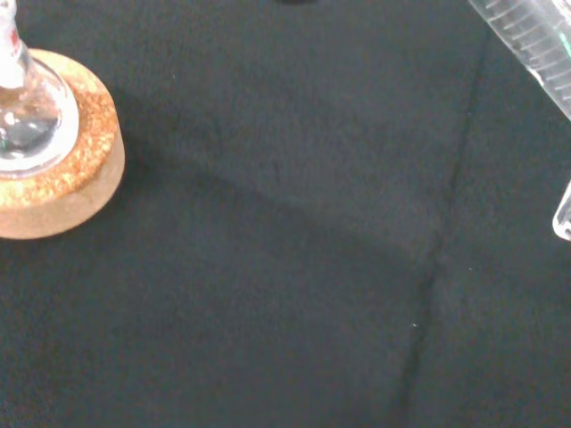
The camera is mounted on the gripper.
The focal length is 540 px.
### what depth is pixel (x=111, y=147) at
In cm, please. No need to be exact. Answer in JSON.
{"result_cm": 24}

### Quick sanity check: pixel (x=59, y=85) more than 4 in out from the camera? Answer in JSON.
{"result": true}

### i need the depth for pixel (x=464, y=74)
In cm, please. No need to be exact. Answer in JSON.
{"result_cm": 34}

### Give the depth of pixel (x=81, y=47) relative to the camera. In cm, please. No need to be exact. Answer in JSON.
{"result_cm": 30}

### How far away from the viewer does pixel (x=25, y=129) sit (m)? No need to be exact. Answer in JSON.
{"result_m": 0.22}

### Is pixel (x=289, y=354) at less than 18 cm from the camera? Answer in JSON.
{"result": false}

